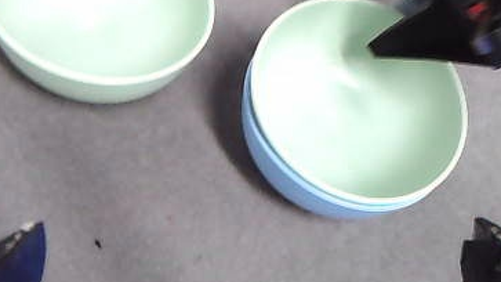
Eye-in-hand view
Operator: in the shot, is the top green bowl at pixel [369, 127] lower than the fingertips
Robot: No.
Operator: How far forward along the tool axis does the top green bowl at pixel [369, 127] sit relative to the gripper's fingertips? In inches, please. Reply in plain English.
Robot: The top green bowl at pixel [369, 127] lies ahead of the gripper tips, along the gripper axis, by 11.3 inches.
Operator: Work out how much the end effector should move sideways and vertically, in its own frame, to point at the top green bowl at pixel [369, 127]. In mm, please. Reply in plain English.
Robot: To line the gripper up with the top green bowl at pixel [369, 127] in its own frame, it should move 76 millimetres right and 87 millimetres down.
